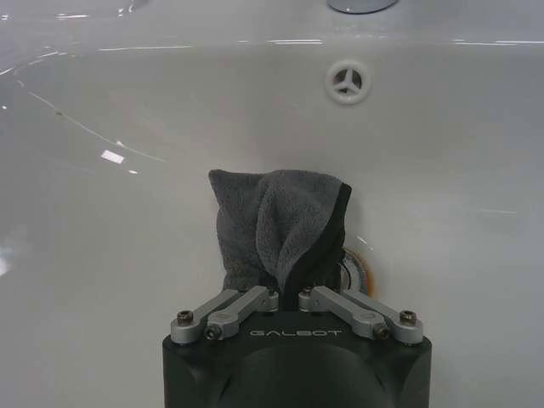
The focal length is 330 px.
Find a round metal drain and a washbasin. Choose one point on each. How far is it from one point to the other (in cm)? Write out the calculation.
Round metal drain: pixel (346, 80), depth ~ 20.3 cm
Washbasin: pixel (120, 116), depth ~ 25.4 cm
Offset in the image plane ~ 16.3 cm
Depth offset = 25.4 - 20.3 = 5.1 cm
Straight-line distance = sqrt(offset in the image plane**2 + depth offset**2) = sqrt(16.3**2 + 5.1**2) = 17.1 cm
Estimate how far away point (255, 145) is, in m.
0.25
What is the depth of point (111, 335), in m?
0.24
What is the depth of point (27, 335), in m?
0.25
